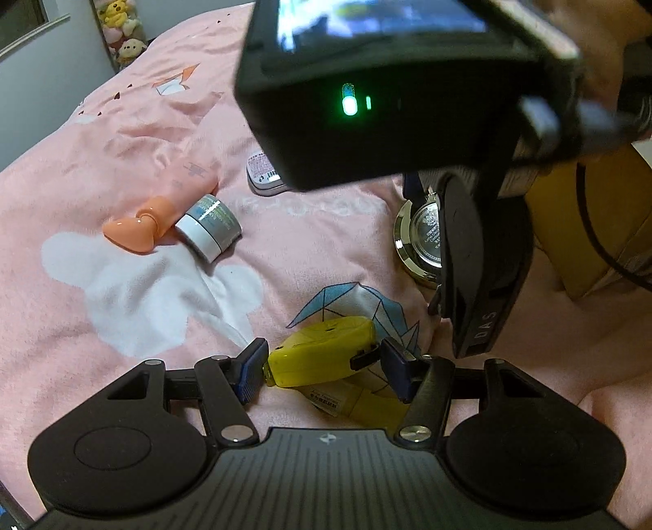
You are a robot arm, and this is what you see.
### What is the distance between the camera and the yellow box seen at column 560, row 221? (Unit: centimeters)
15.8 centimeters.

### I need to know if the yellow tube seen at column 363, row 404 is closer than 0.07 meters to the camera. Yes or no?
No.

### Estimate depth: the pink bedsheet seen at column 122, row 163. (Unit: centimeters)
20.9 centimeters.

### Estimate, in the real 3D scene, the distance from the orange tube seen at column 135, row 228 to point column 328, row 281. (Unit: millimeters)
133 millimeters.

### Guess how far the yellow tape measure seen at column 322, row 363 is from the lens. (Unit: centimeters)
13.6 centimeters.

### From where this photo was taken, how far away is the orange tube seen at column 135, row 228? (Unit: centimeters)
16.7 centimeters.

